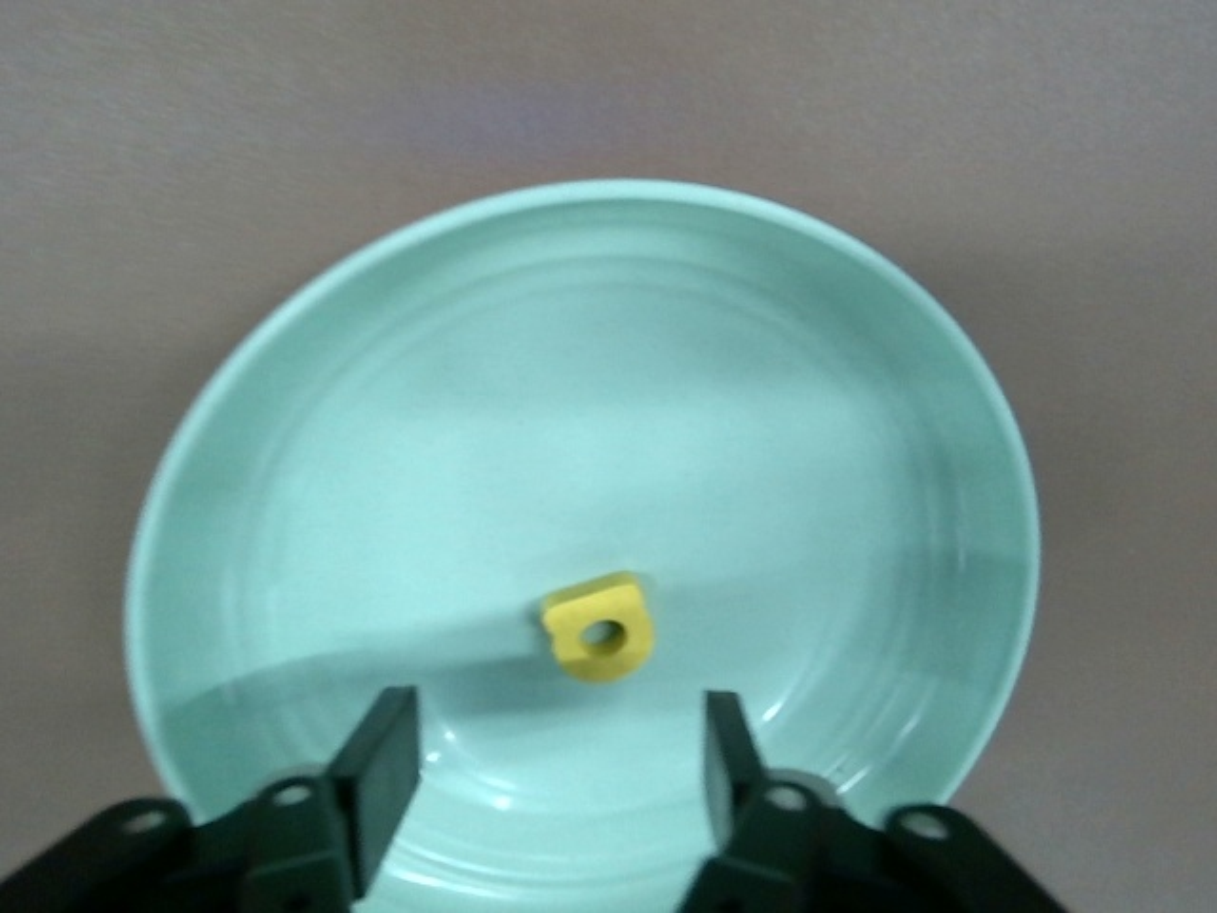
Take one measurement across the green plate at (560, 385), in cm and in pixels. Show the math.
Actual size ≈ 18.9 cm
Edges: (134, 550), (1038, 541)
Size in the image = √((1038 - 134)² + (550 - 541)²) = 904 px
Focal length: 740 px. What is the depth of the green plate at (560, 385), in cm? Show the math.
Depth = focal length × actual size / size in the image = 740 × 18.9 / 904 = 15.5 cm
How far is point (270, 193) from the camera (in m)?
0.15
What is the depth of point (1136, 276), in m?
0.18
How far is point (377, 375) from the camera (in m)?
0.15
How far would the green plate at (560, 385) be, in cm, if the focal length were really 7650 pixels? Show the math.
Depth = focal length × actual size / size in the image = 7650 × 18.9 / 904 = 159.9 cm
